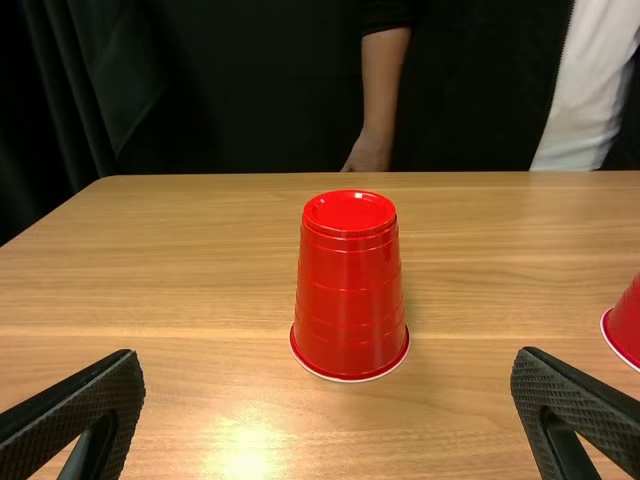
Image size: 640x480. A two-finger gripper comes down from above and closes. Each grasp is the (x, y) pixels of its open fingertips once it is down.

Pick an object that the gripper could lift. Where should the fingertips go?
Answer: [[284, 255], [415, 256]]

